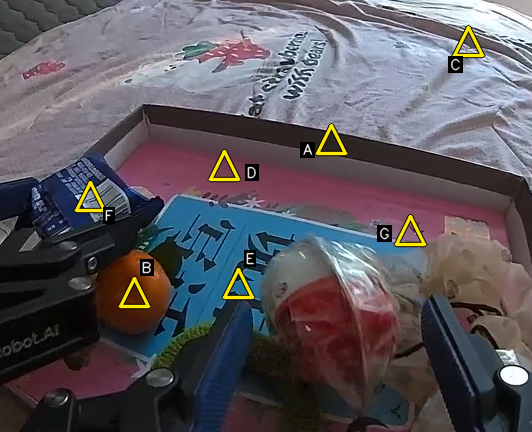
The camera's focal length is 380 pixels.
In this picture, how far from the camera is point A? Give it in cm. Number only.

25.4

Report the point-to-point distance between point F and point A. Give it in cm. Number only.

16.3

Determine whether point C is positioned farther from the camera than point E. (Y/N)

Y

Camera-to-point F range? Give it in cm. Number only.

17.4

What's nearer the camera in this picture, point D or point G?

point G

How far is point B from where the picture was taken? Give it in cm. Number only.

16.6

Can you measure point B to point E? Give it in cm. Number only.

5.7

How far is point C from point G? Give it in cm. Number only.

49.1

